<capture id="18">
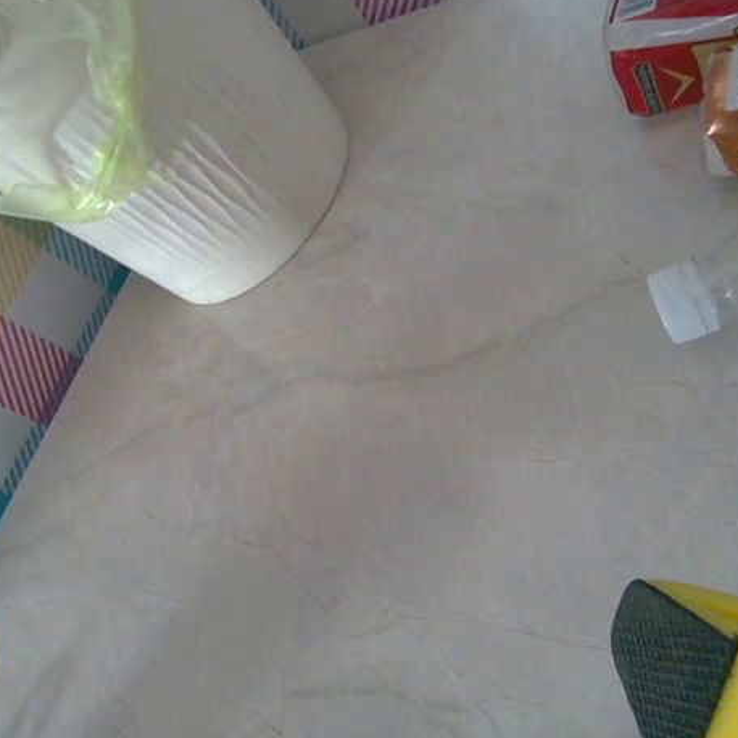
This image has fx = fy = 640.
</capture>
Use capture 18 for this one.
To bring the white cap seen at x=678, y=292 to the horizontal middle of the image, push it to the left.
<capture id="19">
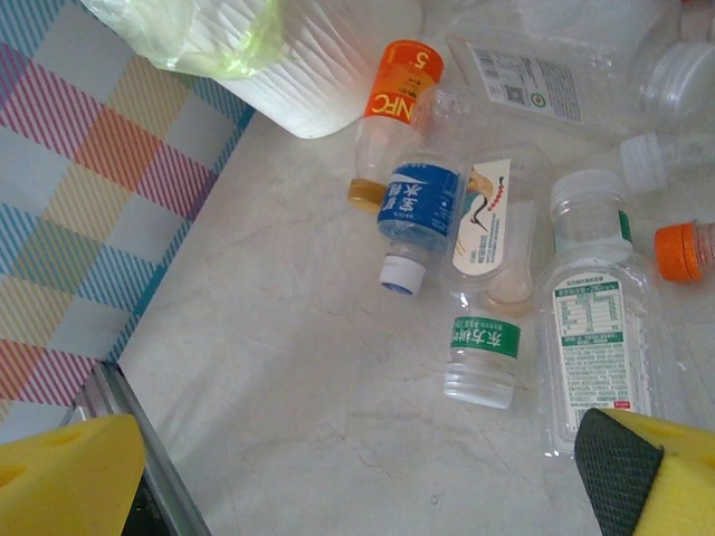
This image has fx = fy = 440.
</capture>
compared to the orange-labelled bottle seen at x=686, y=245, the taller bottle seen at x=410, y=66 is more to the left in this shot.
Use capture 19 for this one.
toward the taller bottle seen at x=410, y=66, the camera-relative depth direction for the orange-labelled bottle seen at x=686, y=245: farther
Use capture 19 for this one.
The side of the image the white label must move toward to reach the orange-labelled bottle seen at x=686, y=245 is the right.
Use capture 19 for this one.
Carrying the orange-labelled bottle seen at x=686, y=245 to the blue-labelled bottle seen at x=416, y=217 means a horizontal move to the left in the frame.
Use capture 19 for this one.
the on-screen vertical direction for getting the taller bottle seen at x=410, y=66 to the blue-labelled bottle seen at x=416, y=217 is down
